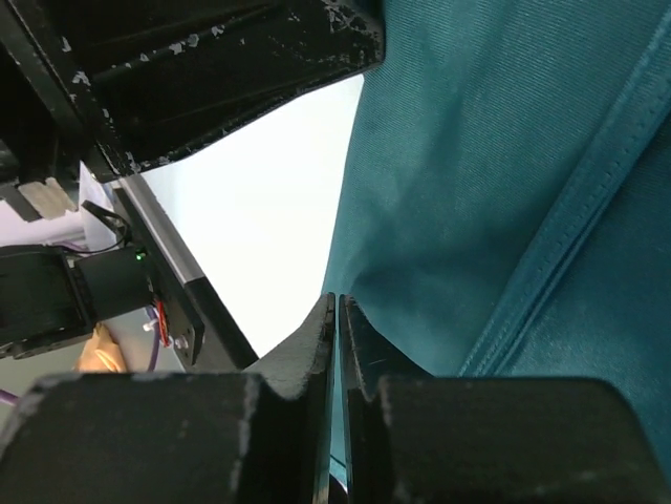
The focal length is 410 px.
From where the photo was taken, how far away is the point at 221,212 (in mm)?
273

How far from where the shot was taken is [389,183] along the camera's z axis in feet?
0.48

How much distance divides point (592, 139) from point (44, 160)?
129 millimetres

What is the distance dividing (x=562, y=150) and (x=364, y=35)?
6.8cm

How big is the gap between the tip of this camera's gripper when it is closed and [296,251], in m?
0.07

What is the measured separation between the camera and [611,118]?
0.09 meters

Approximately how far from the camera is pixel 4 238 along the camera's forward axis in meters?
0.62

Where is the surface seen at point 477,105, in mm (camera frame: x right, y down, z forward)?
(39, -43, 117)

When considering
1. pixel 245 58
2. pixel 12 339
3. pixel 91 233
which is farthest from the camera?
pixel 91 233

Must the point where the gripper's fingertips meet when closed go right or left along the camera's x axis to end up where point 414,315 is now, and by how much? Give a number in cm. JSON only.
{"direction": "right", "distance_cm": 3.0}

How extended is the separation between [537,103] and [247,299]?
8.65 inches

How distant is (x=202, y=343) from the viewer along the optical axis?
1.207ft

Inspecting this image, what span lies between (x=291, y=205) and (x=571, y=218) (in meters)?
0.13

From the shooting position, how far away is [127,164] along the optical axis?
10.7 centimetres

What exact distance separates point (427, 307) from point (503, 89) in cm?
7.8

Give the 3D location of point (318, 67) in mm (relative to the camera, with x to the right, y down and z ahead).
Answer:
(-7, -57, 125)

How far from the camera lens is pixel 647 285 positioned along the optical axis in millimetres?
98

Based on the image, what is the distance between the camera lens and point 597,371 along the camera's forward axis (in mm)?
112

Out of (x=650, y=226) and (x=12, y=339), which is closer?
(x=650, y=226)

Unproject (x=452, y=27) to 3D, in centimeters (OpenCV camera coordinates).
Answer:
(3.2, -6.4, 11.5)

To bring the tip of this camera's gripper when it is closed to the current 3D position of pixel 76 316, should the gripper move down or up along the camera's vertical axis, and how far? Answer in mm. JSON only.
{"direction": "down", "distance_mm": 36}

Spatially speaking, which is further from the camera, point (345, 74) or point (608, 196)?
point (345, 74)

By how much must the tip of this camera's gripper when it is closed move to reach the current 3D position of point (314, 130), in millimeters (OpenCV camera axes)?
(-10, -71, 30)

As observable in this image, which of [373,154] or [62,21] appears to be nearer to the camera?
[62,21]

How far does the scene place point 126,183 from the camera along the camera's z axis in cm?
41.6

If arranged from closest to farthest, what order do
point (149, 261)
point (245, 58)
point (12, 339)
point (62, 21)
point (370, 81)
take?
1. point (62, 21)
2. point (245, 58)
3. point (370, 81)
4. point (12, 339)
5. point (149, 261)

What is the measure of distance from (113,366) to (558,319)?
2.574 ft
